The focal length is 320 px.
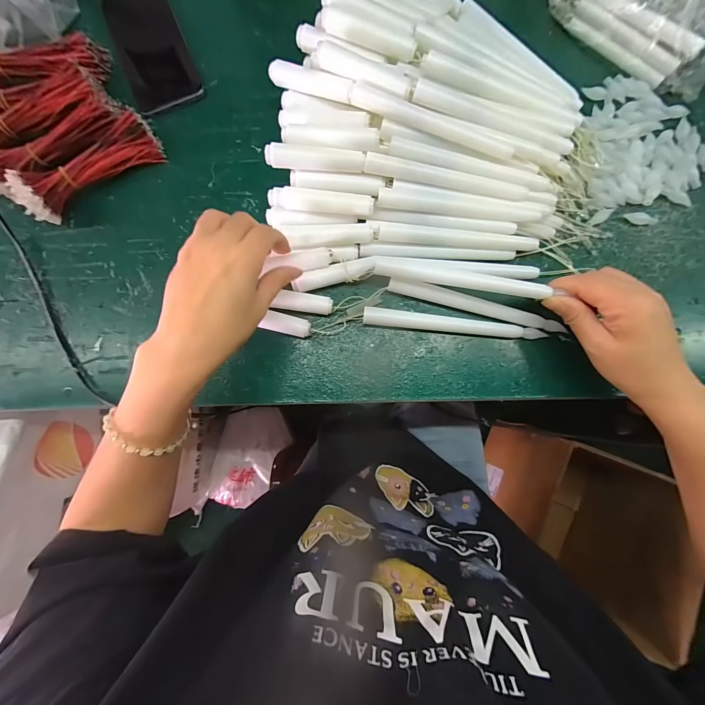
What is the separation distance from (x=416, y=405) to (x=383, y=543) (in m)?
0.241

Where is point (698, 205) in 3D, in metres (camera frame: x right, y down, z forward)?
(0.343, -0.146, 0.314)

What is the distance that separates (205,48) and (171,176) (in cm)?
14.7

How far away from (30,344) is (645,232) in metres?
0.627

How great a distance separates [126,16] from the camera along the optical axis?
395 millimetres

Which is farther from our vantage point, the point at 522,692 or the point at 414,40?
the point at 414,40

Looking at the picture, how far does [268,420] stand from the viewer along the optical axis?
95.9 centimetres

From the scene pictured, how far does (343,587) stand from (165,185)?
1.327ft

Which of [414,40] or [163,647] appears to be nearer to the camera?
[163,647]

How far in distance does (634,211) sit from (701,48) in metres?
0.152

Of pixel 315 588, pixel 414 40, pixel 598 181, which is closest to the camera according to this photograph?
pixel 315 588

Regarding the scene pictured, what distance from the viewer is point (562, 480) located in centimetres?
79.4

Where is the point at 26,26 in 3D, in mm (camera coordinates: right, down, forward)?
(-326, -326, 317)

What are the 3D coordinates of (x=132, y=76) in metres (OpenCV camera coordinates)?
(-0.321, -0.402, 0.461)

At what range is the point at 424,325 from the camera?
310 mm

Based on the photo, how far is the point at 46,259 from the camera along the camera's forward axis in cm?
32.9

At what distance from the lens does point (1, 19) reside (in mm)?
313

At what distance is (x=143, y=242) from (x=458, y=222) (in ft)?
1.051

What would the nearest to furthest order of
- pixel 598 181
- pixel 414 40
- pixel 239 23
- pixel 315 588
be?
pixel 315 588
pixel 414 40
pixel 598 181
pixel 239 23

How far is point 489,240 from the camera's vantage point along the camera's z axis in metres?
0.304

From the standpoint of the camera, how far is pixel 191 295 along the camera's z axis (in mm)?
214

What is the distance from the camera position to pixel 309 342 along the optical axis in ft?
1.022

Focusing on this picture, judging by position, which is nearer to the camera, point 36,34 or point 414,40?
point 414,40
